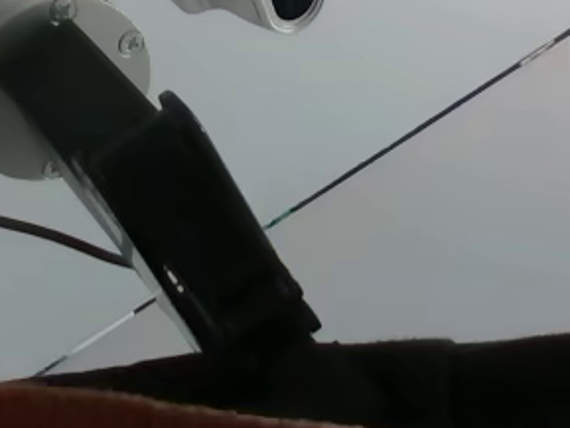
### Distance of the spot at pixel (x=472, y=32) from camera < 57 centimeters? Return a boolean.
False

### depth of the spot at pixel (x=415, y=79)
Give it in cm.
The camera is 100.1 centimeters from the spot at pixel (x=415, y=79).

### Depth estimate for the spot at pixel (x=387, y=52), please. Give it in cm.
Somewhere near 97.4 centimeters.

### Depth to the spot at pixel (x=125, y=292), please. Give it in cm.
Close to 90.0 centimeters.

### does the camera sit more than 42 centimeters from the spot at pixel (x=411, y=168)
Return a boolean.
True

